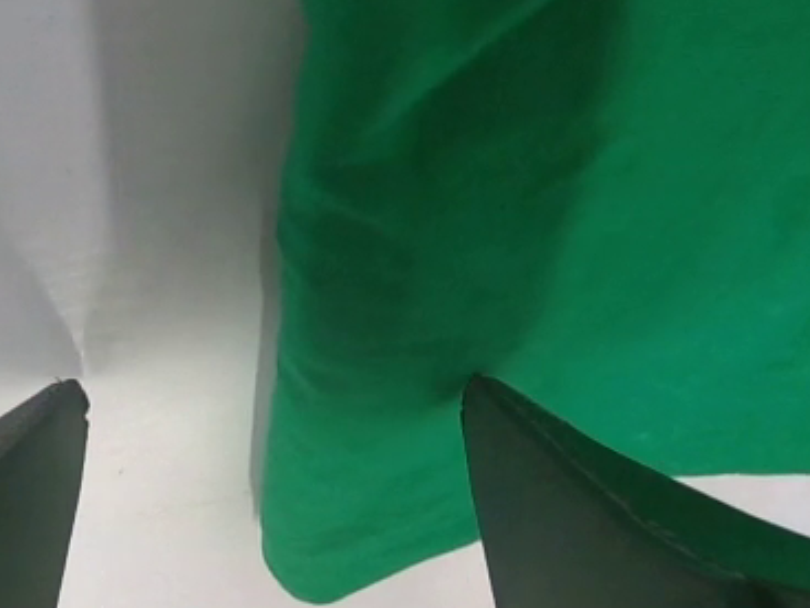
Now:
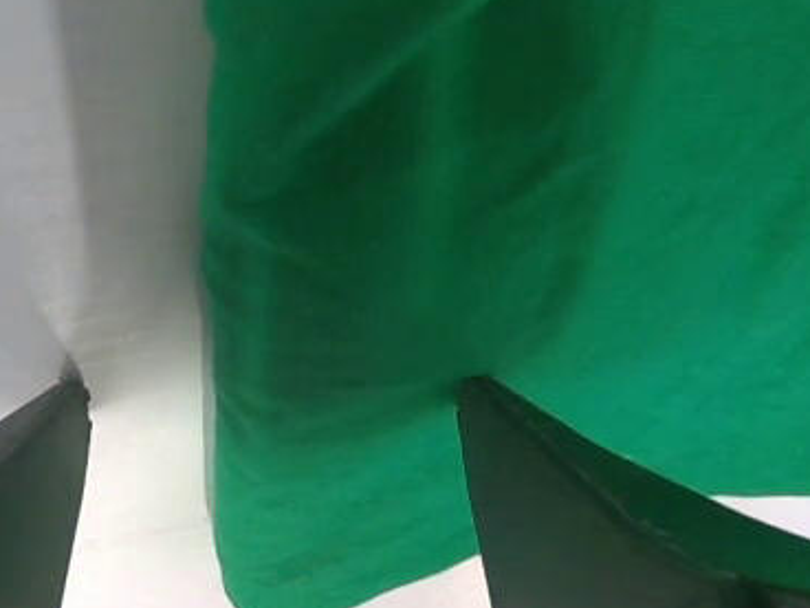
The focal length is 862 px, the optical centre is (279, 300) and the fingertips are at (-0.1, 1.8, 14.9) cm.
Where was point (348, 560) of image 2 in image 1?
[388, 531]
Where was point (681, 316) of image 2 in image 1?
[705, 289]
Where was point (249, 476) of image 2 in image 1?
[305, 446]
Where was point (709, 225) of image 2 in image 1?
[734, 204]
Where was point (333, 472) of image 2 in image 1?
[382, 445]
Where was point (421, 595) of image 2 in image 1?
[450, 569]
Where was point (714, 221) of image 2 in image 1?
[739, 201]
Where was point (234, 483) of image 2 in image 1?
[289, 452]
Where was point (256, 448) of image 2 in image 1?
[314, 417]
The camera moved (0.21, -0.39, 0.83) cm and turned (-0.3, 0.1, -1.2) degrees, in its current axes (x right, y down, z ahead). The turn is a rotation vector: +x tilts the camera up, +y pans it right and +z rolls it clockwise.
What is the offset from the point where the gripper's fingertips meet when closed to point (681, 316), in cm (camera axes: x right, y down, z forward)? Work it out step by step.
Match in image 1: (705, 289)
Lens distortion: small
Corrected for the turn = (705, 289) rotated by (0.3, -0.1, 1.2) degrees = (703, 293)
Parallax in y = 293 − 316 = -23 px
Pixels from centre = 293 − 300 = -7 px
Depth = (focal length × move down − pixels from centre × move ahead) ÷ parallax = (862 × (-0.39) − (-7) × 0.83) ÷ (-23) = (-336.18 − (-5.81)) ÷ (-23) = -330.37 ÷ (-23) = 14.4 cm
Right of the camera = (x − centre x) × depth ÷ focal length = (681 − 279) × 14.4 ÷ 862 = 6.7 cm
Down from the camera = (y − centre y) × depth ÷ focal length = (316 − 300) × 14.4 ÷ 862 = 0.3 cm
From the fingertips = (right, down, depth) − fingertips = (6.7, 0.3, 14.4) − (-0.1, 1.8, 14.9) = (6.8, -1.5, -0.5) cm
Between the fingers? no
